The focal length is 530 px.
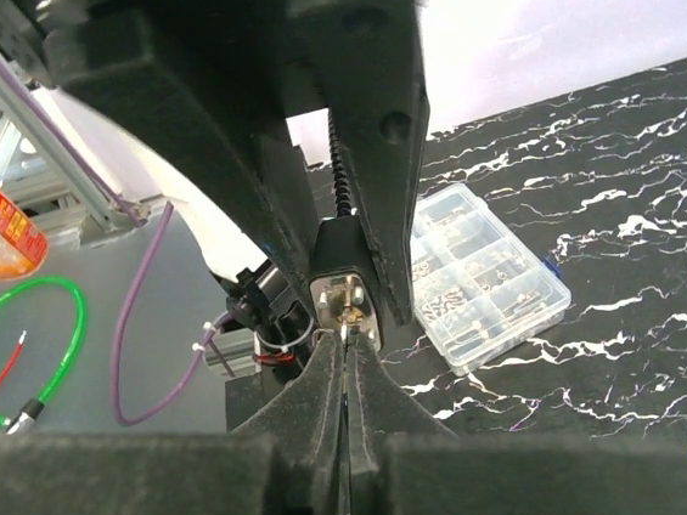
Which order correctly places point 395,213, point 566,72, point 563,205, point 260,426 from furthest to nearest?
point 566,72, point 563,205, point 395,213, point 260,426

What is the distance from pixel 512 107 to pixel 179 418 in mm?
601

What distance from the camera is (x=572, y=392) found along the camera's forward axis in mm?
477

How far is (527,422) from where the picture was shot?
0.47m

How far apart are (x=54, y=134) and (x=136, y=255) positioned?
186 mm

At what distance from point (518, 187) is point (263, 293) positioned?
0.36m

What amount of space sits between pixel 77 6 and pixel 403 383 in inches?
18.53

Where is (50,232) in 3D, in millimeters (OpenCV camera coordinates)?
(-456, -38, 825)

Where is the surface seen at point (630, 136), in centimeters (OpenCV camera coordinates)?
(36.4, -15.3, 66.3)

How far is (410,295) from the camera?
174 mm

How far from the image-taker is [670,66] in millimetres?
731

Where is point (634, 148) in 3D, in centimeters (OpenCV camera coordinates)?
(36.1, -13.5, 65.0)

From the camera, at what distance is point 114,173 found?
77.0cm

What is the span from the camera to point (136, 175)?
30.78 inches

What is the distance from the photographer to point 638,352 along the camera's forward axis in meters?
0.48

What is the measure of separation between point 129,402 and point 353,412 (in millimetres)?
572

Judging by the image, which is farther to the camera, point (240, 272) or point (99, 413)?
point (99, 413)

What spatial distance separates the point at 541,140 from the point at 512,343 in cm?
32.0

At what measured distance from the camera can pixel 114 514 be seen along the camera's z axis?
0.03 m

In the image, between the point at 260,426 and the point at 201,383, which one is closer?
the point at 260,426

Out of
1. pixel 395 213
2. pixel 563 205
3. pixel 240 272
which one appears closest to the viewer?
pixel 395 213

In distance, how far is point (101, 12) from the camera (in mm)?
98
